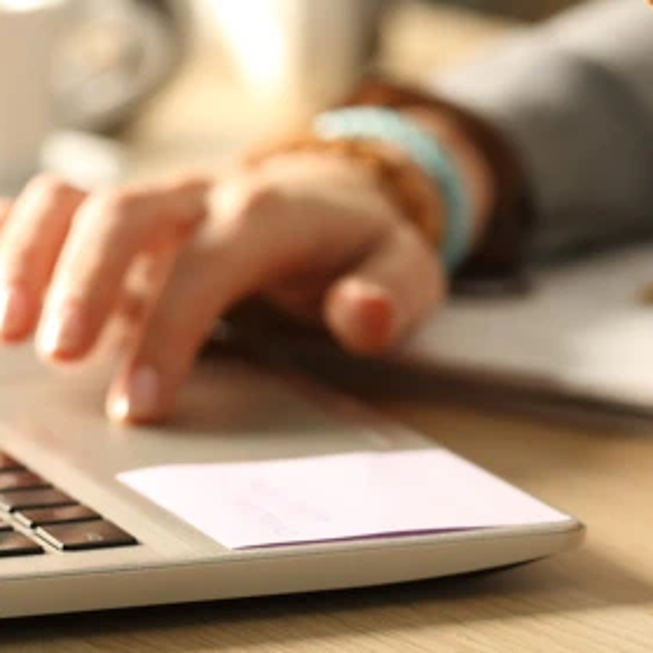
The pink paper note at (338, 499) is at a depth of 66.9 cm.
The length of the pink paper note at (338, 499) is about 10.1 cm.
